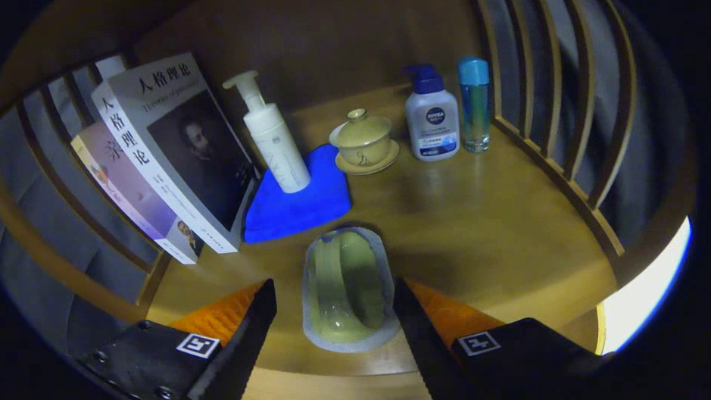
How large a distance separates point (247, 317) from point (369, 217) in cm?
18.4

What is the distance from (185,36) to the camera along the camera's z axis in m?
0.216

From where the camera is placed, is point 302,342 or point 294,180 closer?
point 302,342

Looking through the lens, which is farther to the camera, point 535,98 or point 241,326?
point 535,98

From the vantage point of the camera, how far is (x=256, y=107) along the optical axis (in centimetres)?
24.0

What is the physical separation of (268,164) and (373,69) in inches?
7.93

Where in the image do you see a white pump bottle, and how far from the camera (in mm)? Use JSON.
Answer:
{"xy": [272, 135], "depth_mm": 254}

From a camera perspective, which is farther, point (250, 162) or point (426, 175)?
point (250, 162)

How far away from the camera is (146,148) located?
15.7 centimetres

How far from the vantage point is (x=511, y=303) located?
151mm

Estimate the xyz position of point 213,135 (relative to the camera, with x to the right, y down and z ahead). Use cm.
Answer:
(-18.1, -9.2, 27.0)

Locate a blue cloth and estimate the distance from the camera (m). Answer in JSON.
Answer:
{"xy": [298, 204], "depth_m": 0.276}

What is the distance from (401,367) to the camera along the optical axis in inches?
5.49

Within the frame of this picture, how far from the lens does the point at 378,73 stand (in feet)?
0.974

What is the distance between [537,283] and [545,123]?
191 millimetres

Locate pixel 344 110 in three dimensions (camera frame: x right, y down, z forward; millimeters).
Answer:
(-15, -148, 337)

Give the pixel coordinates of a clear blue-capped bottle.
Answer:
[474, 104]

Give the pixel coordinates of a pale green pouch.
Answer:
(348, 289)

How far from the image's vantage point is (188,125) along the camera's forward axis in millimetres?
220

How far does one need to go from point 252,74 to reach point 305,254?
23.2 centimetres

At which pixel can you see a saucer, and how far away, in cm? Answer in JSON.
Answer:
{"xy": [369, 169], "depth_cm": 30.3}

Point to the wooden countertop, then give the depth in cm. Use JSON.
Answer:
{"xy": [491, 230], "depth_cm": 20.9}

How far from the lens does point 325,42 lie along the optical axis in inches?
10.22
